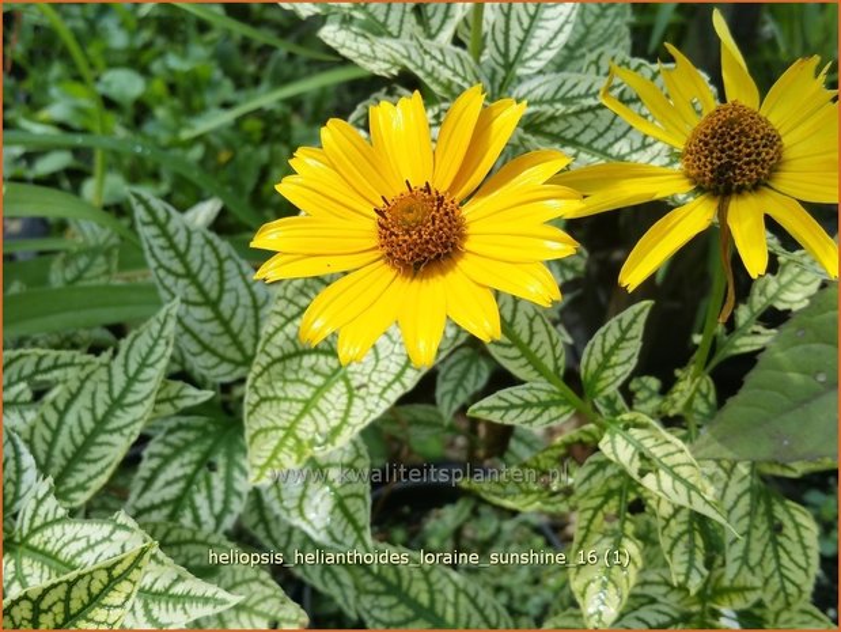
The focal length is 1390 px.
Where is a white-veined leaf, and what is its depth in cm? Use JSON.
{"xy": [313, 388], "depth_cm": 31.2}
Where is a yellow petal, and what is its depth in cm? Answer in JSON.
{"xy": [621, 185], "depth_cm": 27.1}
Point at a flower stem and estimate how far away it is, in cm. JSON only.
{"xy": [711, 310], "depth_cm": 27.4}
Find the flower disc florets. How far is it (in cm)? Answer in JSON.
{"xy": [732, 150], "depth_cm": 26.6}
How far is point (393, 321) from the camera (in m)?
0.259
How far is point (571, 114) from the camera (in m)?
0.318
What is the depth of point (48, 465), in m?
0.325
